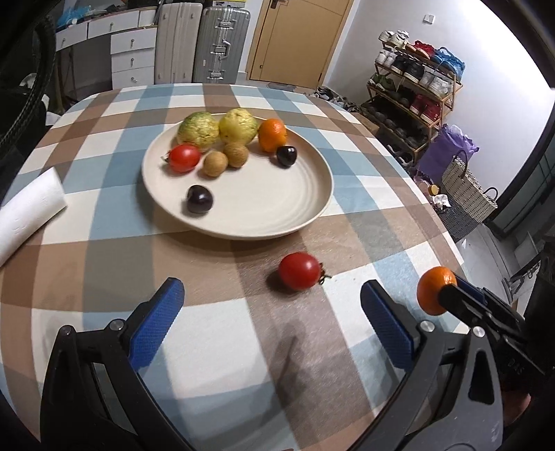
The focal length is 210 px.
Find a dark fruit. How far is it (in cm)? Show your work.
Position in the image: (199, 198)
Opposite edges: (199, 185), (199, 213)
Size in pixels = 213 − 185 = 28 px
True size ≈ 2.3 cm
Distance = focal length × true size / size in pixels = 210 × 2.3 / 28 = 17.2 cm
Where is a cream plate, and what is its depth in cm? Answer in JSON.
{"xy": [261, 201], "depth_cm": 20.5}
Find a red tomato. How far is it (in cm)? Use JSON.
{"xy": [184, 157], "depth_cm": 18.7}
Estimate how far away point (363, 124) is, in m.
1.295
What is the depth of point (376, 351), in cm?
13.5
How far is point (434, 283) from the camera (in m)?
0.131
